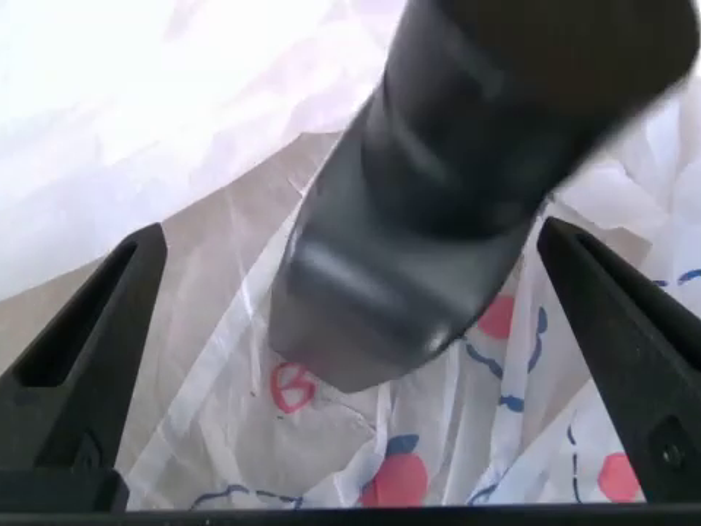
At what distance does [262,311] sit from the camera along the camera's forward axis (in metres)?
0.15

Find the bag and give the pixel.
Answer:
[24, 146]

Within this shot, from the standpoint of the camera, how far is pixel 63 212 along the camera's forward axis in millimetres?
132

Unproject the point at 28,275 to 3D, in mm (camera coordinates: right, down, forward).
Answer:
(-92, 4, 129)

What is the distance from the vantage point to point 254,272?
0.518 feet

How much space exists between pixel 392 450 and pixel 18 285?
0.384ft

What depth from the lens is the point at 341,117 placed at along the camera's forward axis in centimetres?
15.9

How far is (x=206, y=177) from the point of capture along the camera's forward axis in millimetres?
146

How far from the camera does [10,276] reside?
12.7cm

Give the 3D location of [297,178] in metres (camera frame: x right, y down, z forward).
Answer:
(-0.018, -0.029, 0.162)

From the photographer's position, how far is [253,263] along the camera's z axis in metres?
0.16

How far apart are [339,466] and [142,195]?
0.10m

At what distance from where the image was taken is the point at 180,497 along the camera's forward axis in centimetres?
14.0

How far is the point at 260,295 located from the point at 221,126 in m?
0.06
